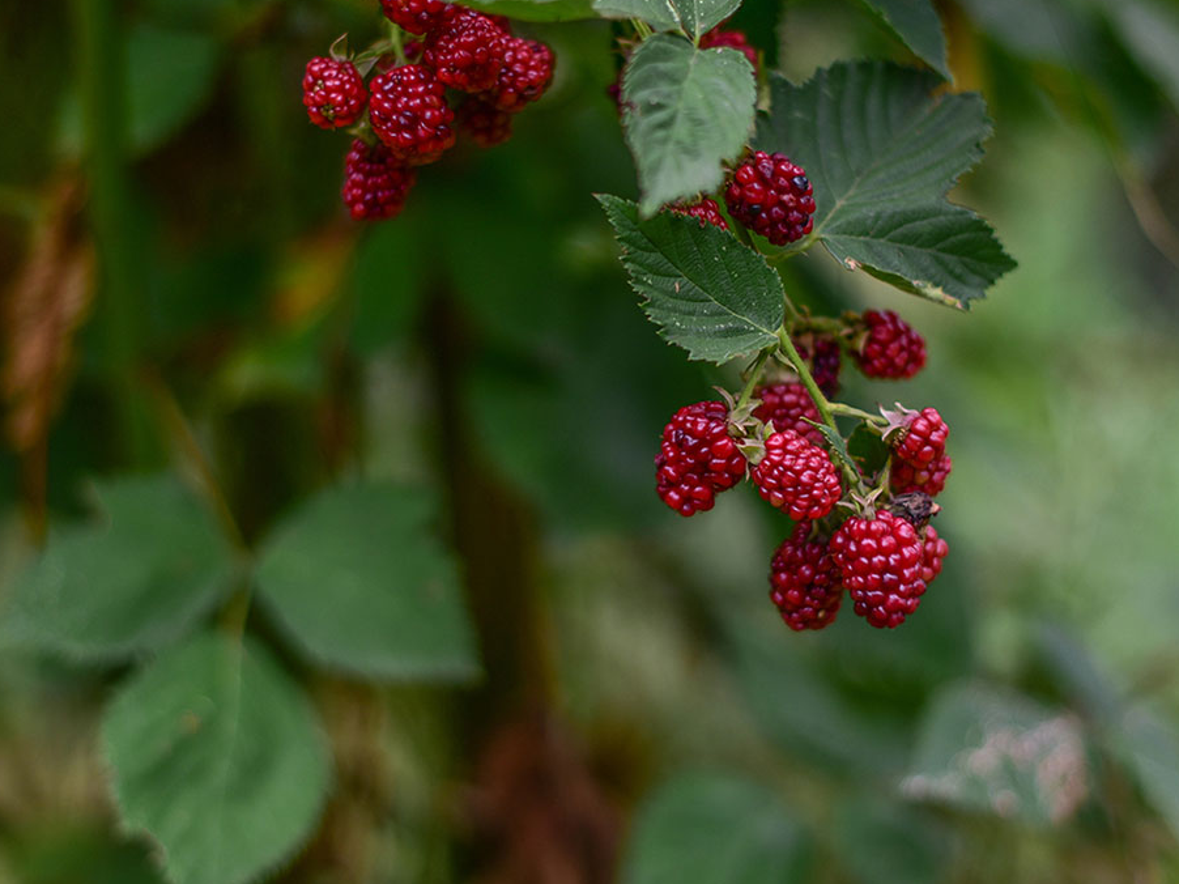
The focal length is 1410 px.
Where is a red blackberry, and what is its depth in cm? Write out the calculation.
Location: (697, 457)
Edge pixels: (682, 515), (711, 400)
Apparent size = √((711 - 682)² + (515 - 400)²) = 119 px
Actual size ≈ 1.9 cm
Depth = focal length · actual size / apparent size = 1410 · 1.9 / 119 = 22.5 cm
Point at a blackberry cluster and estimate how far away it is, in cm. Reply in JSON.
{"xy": [417, 88], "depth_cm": 23.1}
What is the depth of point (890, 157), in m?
0.254
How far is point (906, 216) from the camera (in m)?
0.239
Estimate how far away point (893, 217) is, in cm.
23.9
